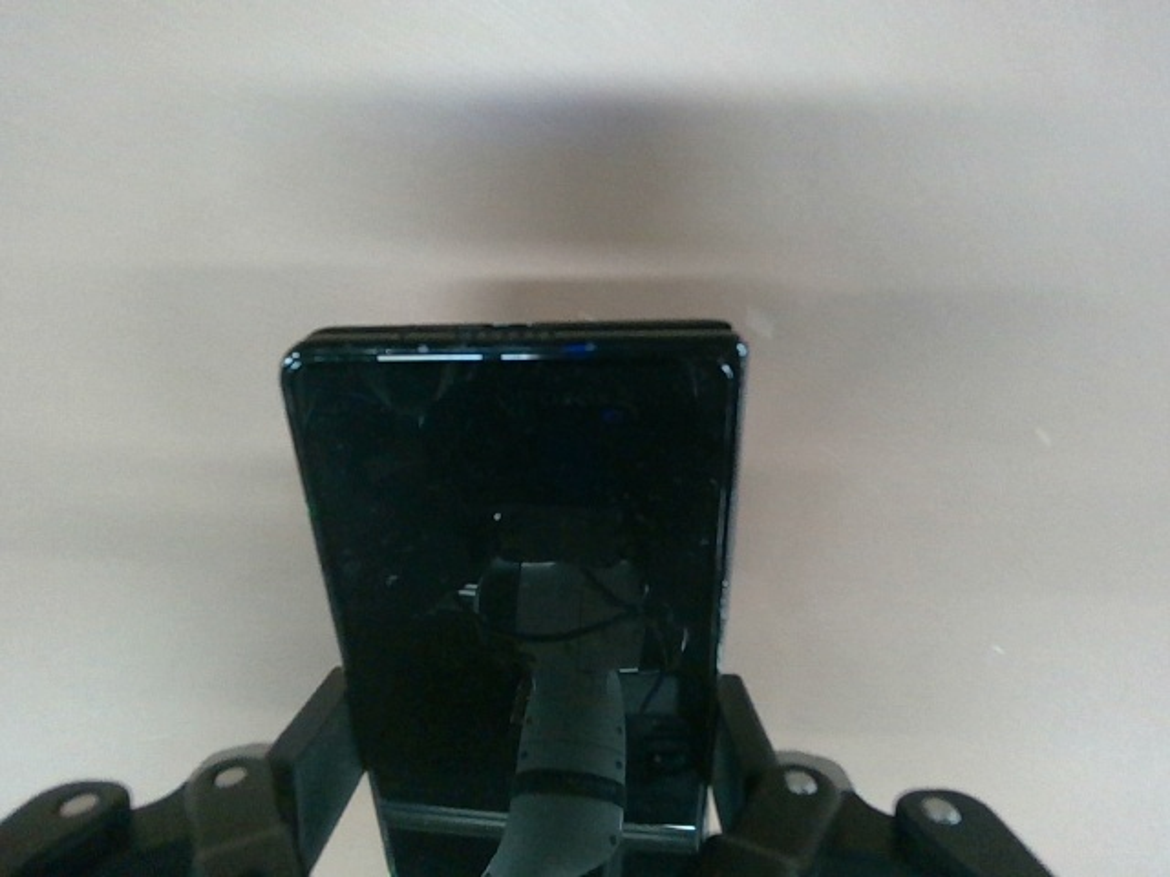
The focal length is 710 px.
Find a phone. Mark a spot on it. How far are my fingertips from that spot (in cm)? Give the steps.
Where the fingertips would meet: pixel (543, 698), depth ~ 16.4 cm
Phone: pixel (521, 485), depth ~ 11.5 cm
Forward = object depth - fingertip depth = 11.5 - 16.4 = -4.9 cm
Right of the fingertips ~ 0.0 cm
Down from the fingertips ~ -5.3 cm
Distance = sqrt(forward**2 + right**2 + down**2) = sqrt((-4.9)**2 + 0.0**2 + (-5.3)**2) = 7.2 cm
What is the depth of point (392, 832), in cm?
14.8
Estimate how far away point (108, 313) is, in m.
0.19
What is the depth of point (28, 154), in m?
0.17
